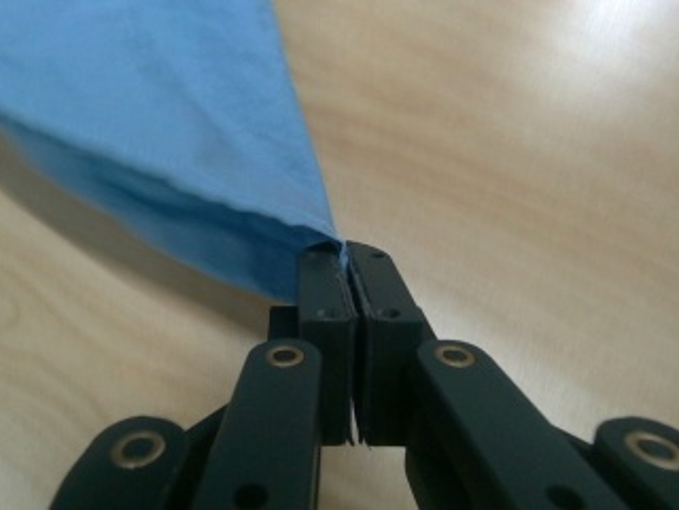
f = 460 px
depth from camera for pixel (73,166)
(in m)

0.143 m

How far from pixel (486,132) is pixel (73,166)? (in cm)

14.3 cm

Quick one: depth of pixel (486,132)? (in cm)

17.2 cm

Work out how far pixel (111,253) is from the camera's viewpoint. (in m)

0.139 m

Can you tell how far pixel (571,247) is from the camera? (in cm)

15.5 cm

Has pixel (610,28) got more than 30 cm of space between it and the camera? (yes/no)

no

